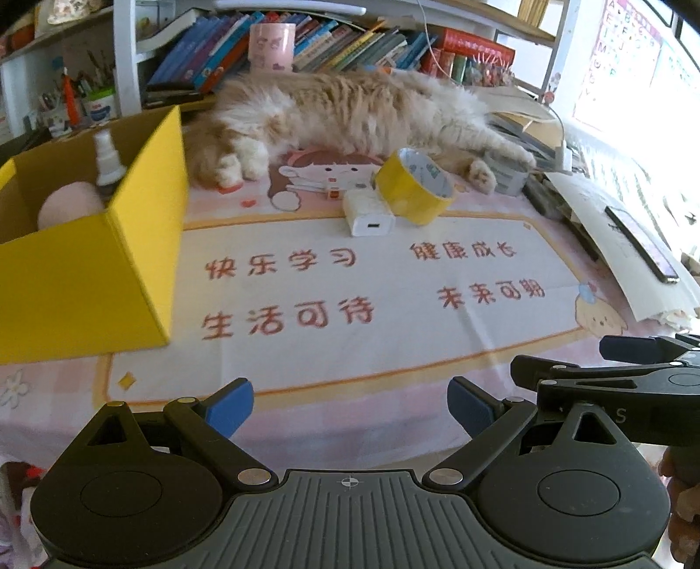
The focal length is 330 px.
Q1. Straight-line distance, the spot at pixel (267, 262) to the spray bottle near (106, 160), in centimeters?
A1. 18.5 cm

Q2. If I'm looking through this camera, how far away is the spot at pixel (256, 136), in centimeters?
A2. 37.6 cm

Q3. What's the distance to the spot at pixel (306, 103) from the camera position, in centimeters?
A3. 39.9 cm

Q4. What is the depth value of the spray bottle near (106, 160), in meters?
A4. 0.210 m

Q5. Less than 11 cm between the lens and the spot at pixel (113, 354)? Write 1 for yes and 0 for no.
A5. 0

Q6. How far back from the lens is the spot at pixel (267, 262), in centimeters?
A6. 27.7 cm

